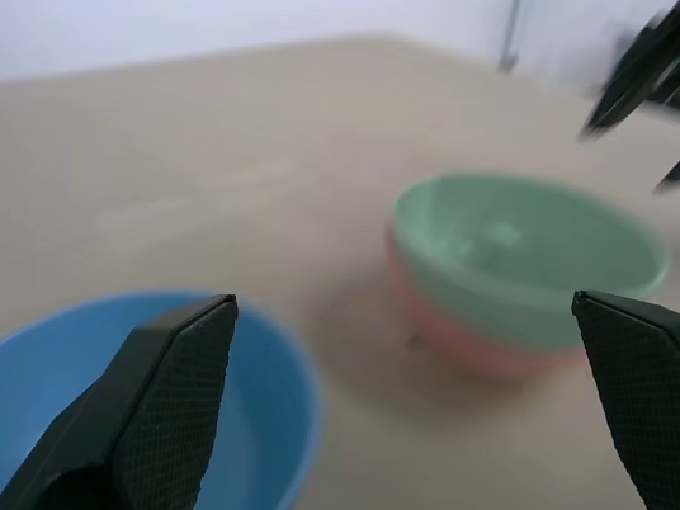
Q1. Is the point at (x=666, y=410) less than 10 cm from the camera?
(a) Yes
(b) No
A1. a

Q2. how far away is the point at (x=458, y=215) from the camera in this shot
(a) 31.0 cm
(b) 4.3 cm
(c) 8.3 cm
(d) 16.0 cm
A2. a

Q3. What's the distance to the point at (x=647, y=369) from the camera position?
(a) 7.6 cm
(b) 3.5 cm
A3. a

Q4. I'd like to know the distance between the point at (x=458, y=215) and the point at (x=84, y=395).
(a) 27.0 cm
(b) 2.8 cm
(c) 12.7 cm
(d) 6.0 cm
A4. a

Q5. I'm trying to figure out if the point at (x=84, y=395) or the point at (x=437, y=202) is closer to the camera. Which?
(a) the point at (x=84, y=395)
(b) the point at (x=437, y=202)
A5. a

